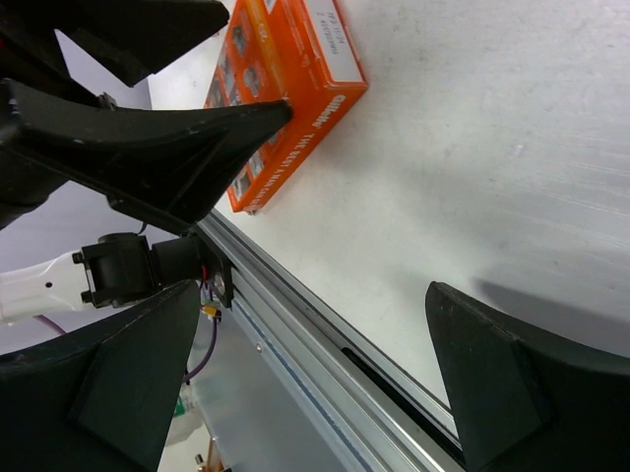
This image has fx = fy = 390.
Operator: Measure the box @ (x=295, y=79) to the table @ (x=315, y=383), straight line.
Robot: about 0.233 m
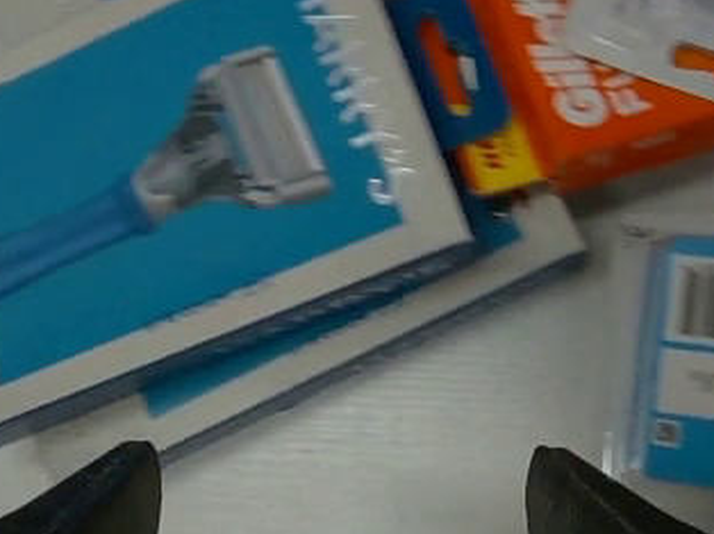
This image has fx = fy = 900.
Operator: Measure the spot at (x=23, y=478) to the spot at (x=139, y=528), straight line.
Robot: about 0.218 m
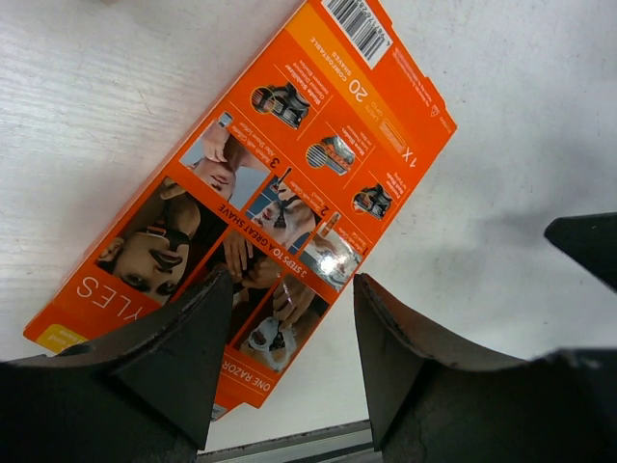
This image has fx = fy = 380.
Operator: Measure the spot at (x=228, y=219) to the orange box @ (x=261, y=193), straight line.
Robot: about 0.017 m
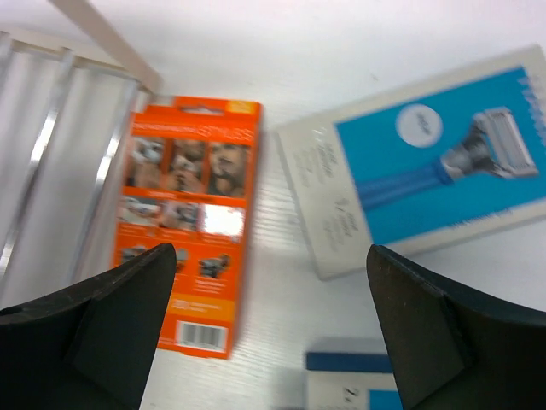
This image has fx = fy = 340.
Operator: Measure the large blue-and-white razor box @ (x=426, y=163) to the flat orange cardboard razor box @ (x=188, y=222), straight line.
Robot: about 0.171 m
